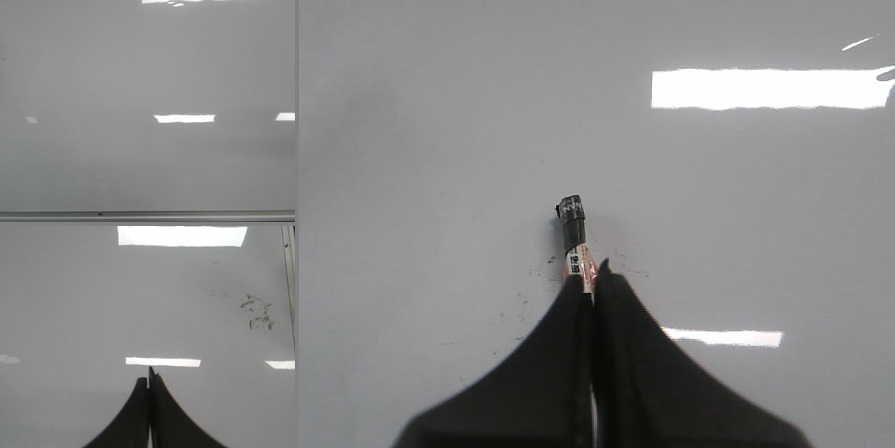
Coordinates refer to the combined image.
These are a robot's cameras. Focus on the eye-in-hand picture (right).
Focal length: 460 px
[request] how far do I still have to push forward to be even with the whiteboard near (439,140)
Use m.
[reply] approximately 0.304 metres
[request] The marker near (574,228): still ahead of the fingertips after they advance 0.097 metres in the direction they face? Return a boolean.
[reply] true
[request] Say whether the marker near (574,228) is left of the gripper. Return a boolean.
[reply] true
